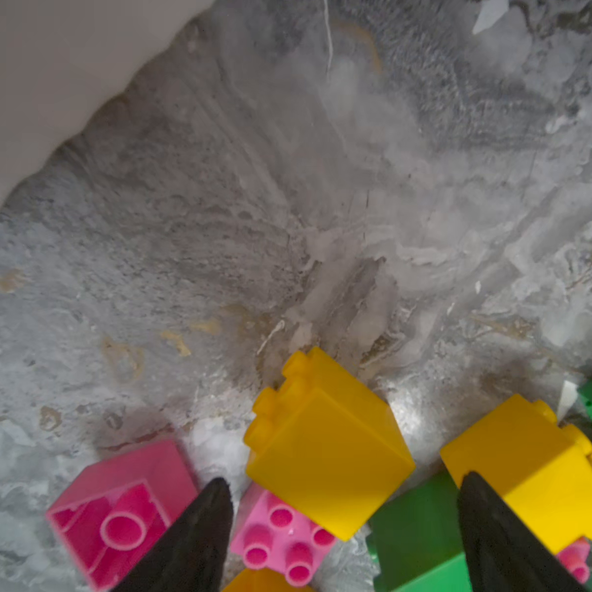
Would moving the pink brick located at (279, 541) rightward in the camera view bring it horizontally closer to the pink lego located at (115, 510)?
=> No
If you removed whichever of the pink brick located at (279, 541) or the pink lego located at (115, 510) is further left in the image, which would remain?
=> The pink brick
